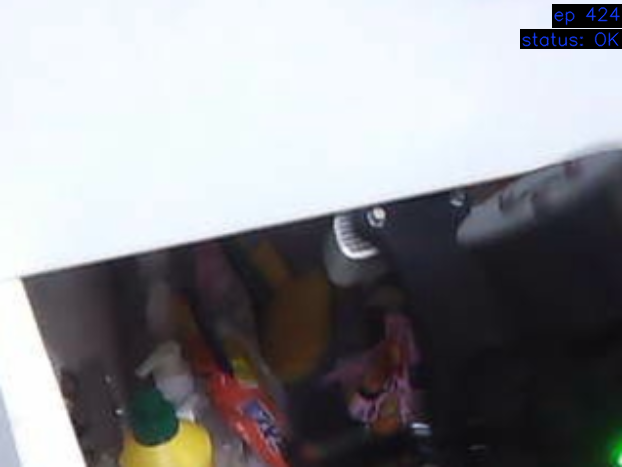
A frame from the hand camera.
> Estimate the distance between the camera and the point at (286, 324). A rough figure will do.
approximately 941 mm
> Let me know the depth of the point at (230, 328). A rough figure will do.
approximately 791 mm
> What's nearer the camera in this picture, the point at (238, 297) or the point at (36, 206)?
the point at (36, 206)
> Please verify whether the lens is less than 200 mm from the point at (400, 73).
no
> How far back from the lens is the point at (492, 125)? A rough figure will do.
approximately 396 mm
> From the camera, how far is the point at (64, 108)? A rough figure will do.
approximately 356 mm
